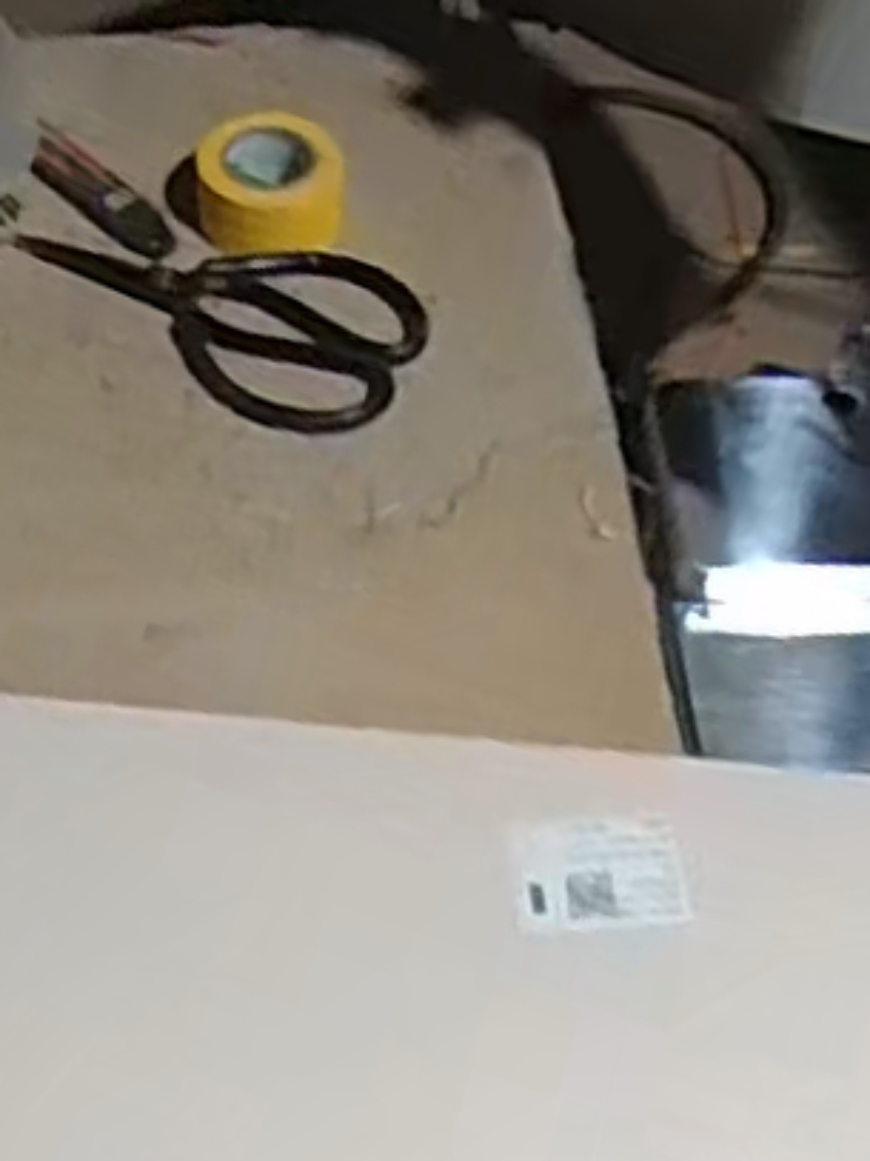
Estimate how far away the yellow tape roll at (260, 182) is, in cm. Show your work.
Endpoints: (195, 182), (346, 182)
Actual size ≈ 6.9 cm
Apparent size = 346 - 195 = 151 px
Focal length ≈ 1700 px
Depth = focal length × actual size / apparent size = 1700 × 6.9 / 151 = 77.7 cm
